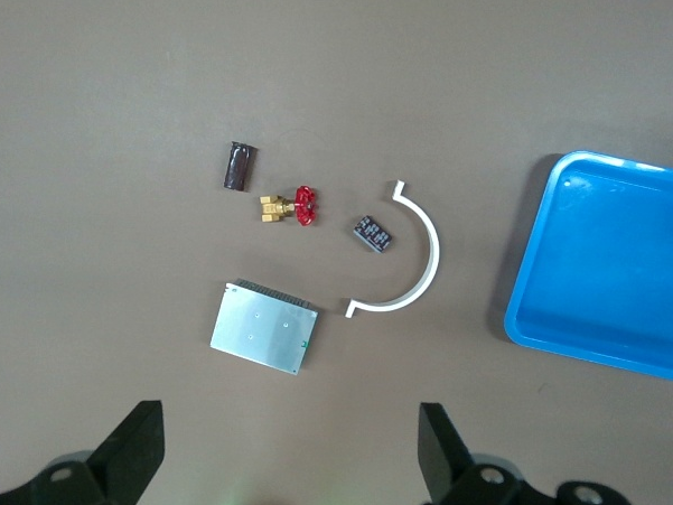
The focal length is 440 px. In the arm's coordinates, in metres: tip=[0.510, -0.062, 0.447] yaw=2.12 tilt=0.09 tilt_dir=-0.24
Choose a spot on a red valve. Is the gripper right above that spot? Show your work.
Red valve: at (306, 198)
Spot straight below the gripper: (331, 257)
Offset right in the image ≈ -0.030 m
Offset up in the image ≈ 0.083 m
Image right, in the arm's axes = (cos(yaw), sin(yaw)) = (cos(2.12), sin(2.12)) = (-0.522, 0.853)
Image up, in the arm's axes = (-sin(yaw), cos(yaw)) = (-0.853, -0.522)
Move = offset right * image right + offset up * image up = -0.030 * (-0.522, 0.853) + 0.083 * (-0.853, -0.522) = (-0.055, -0.069) m
New position = tip + move = (0.510, -0.062) + (-0.055, -0.069) = (0.455, -0.131) m
Length of the move = sqrt((-0.055)^2 + (-0.069)^2) = 0.088 m
Lined up (within 0.02 m)? 0.088 >= 0.02, so no
